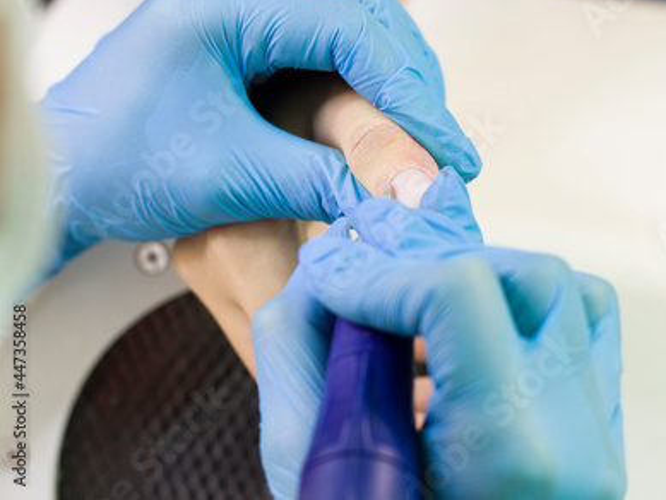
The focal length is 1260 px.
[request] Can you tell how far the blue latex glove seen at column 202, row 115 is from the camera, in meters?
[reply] ~0.422 m.
